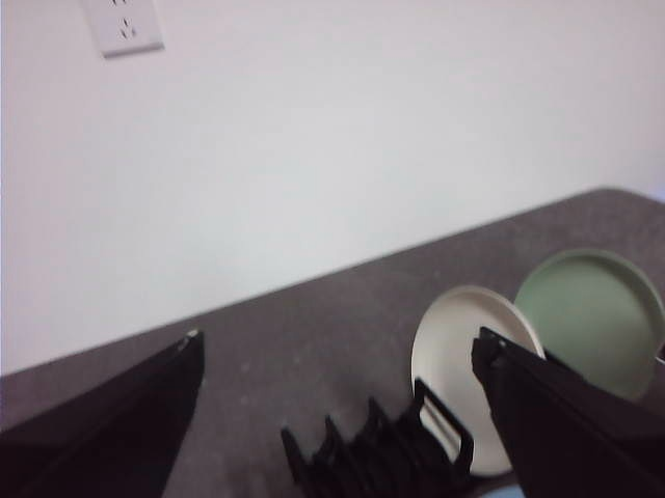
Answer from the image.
camera-to-pixel (x=436, y=303) distance ... 0.571 m
camera range to pixel (x=342, y=94) ... 0.811 m
green plate (x, y) ... (x=592, y=315)
